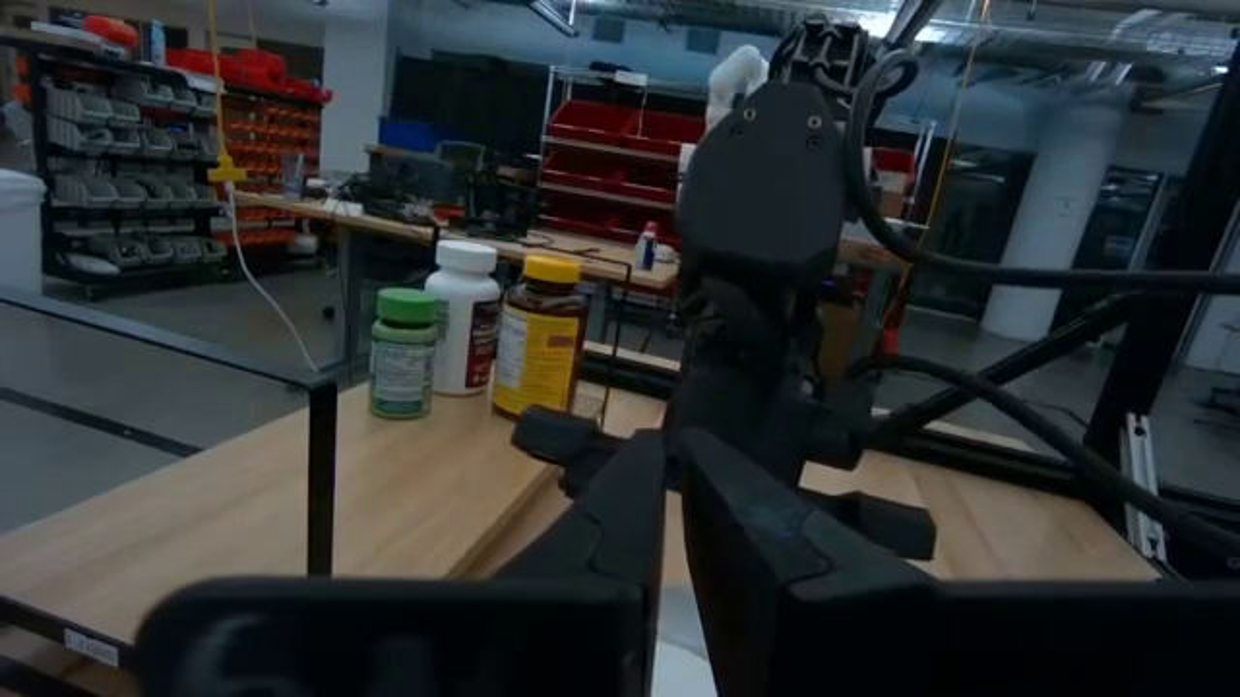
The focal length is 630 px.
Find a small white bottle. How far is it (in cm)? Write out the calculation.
Position in the image: (462, 287)
Edges: (463, 242), (463, 393)
Size in the image = 393 - 242 = 151 px
Physical size ≈ 13.1 cm
Depth = focal length · physical size / size in the image = 630 · 13.1 / 151 = 54.7 cm
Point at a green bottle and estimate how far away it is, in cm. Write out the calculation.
Position in the image: (402, 332)
Edges: (398, 416), (407, 288)
Size in the image = √((407 - 398)² + (416 - 288)²) = 128 px
Physical size ≈ 9.9 cm
Depth = focal length · physical size / size in the image = 630 · 9.9 / 128 = 48.7 cm
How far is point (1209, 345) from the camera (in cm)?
403.1
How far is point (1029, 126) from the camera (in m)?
4.325
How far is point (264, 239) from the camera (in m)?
4.295
